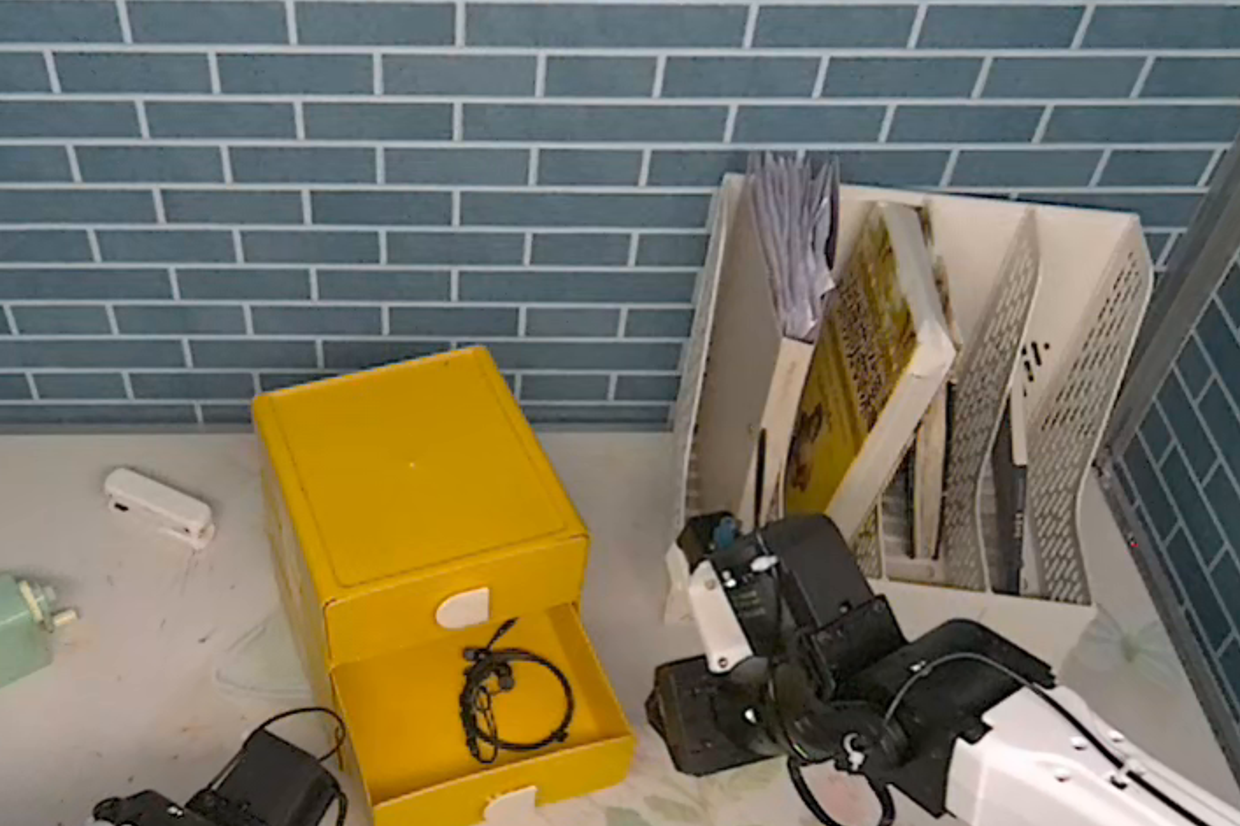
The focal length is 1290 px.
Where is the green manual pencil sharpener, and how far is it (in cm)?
(0, 632), 100.2 cm
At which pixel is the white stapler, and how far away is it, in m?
(185, 516), 1.133 m
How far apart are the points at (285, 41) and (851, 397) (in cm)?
51.9
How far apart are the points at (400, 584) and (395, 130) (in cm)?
40.3
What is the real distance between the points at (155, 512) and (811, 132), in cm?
63.4
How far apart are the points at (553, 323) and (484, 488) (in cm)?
33.3
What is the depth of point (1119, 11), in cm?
95.5
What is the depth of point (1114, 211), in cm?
103.8
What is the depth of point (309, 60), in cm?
98.1
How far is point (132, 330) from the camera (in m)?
1.18
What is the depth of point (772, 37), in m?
0.97
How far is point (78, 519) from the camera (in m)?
1.17
